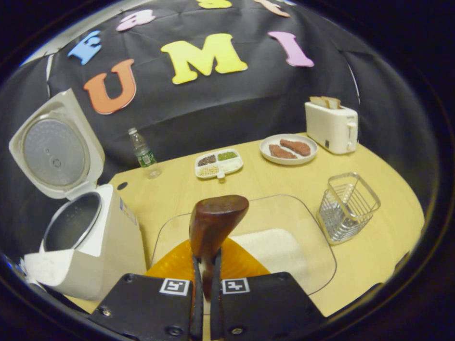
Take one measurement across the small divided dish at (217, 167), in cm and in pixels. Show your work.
Real size ≈ 16.5 cm
Edge pixels: (194, 170), (241, 159)
Size in pixels = √((241 − 194)² + (170 − 159)²) = 48 px
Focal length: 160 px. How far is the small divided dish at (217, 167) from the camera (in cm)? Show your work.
Depth = focal length × real size ÷ size in pixels = 160 × 16.5 ÷ 48 = 55.0 cm
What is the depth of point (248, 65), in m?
0.510
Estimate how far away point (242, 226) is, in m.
0.295
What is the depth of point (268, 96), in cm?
58.5
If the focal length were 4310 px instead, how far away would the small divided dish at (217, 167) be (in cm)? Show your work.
Depth = focal length × real size ÷ size in pixels = 4310 × 16.5 ÷ 48 = 1481.6 cm
